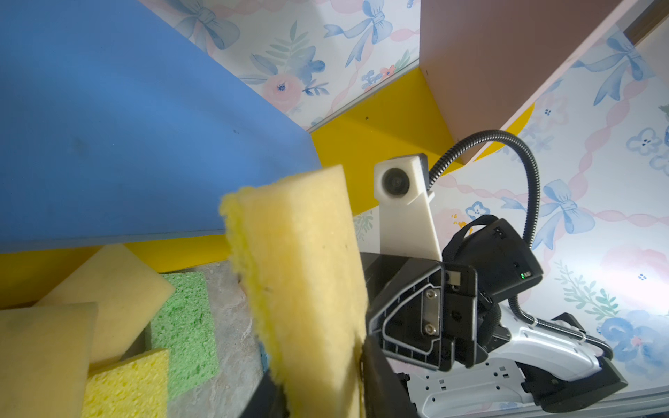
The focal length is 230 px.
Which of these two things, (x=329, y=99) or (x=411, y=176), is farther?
(x=329, y=99)

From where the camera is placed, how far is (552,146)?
25.51 inches

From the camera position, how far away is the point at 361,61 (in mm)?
707

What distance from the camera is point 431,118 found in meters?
0.440

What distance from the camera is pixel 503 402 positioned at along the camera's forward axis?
0.370 meters

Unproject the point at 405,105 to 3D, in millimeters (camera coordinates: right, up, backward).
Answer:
(148, 198, -455)

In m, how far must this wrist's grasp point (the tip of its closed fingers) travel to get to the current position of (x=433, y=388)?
0.441

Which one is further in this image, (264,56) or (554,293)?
(554,293)

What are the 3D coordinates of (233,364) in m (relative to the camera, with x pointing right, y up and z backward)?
(-0.127, -0.187, -0.313)

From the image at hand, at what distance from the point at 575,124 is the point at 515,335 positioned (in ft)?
2.195

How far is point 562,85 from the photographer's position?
651 millimetres

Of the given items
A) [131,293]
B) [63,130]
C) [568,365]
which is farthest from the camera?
[568,365]

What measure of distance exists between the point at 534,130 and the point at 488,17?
0.664 m

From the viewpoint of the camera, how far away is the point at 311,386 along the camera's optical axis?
60 mm

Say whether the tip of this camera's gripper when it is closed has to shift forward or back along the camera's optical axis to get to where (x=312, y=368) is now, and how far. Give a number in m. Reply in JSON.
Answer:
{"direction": "back", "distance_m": 0.034}

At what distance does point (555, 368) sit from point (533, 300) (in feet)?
1.444

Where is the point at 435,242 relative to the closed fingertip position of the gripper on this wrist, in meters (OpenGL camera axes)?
(0.081, 0.032, -0.083)

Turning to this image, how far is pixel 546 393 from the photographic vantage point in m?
0.336

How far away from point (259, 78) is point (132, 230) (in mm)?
609

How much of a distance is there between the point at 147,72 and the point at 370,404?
0.243 metres

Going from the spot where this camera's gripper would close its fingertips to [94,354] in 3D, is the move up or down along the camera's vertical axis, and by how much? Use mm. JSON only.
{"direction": "down", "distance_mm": 50}

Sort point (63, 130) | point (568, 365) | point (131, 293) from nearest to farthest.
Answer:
point (63, 130) < point (131, 293) < point (568, 365)

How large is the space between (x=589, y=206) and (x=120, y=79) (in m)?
0.940

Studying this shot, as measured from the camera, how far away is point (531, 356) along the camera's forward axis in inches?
11.69

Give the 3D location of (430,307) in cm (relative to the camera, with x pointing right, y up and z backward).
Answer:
(7.0, -5.9, -16.1)

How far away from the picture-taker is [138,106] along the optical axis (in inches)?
6.37

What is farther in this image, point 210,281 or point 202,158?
point 210,281
